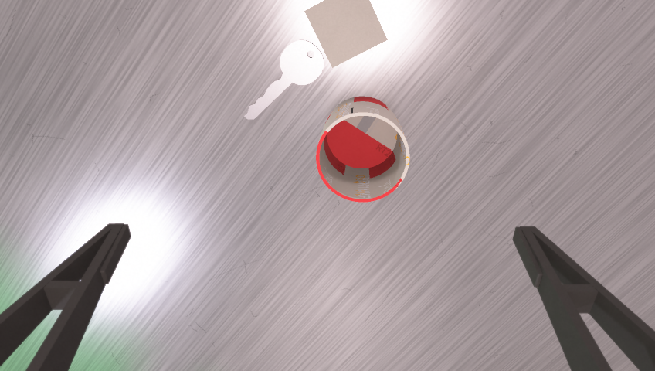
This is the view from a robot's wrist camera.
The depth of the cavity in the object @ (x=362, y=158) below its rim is 46 mm.
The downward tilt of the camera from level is 70 deg.
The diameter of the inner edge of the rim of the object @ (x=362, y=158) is 42 mm.
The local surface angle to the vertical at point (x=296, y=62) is 90 deg.
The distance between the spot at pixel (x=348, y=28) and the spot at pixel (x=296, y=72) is 47 mm.
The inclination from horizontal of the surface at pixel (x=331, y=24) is 0 deg.
